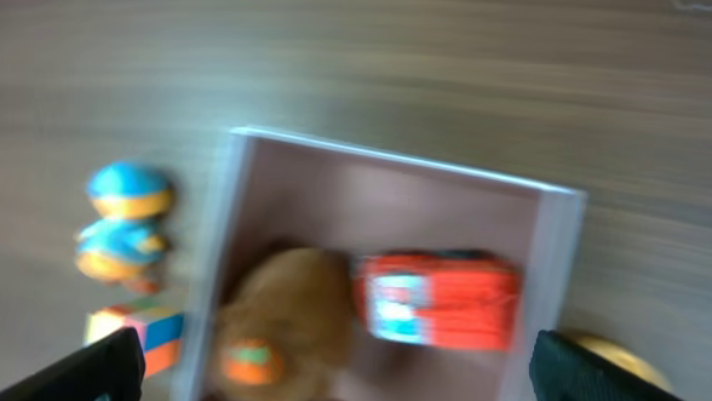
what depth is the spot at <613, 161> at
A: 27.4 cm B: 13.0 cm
A

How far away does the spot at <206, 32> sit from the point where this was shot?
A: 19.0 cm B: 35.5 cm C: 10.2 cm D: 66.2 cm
B

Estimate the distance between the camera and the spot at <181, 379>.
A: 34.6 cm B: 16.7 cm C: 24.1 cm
A

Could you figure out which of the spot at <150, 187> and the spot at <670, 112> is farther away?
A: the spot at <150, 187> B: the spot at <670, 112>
A

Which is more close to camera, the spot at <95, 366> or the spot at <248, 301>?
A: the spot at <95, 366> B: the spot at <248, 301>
A

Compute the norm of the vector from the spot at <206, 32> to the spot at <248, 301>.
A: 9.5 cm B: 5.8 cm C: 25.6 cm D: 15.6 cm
C

